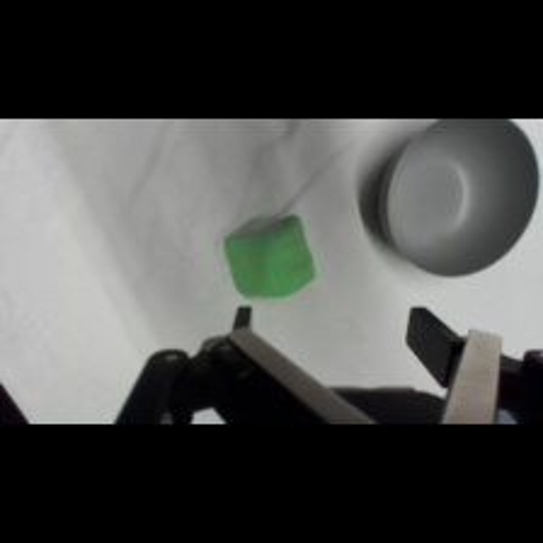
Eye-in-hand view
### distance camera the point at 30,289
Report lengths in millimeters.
344

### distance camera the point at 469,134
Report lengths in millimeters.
332

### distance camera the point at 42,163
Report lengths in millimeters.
314

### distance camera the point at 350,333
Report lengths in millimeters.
410

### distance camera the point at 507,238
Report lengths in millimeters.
344

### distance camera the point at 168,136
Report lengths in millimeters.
322

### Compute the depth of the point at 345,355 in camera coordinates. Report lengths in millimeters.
416

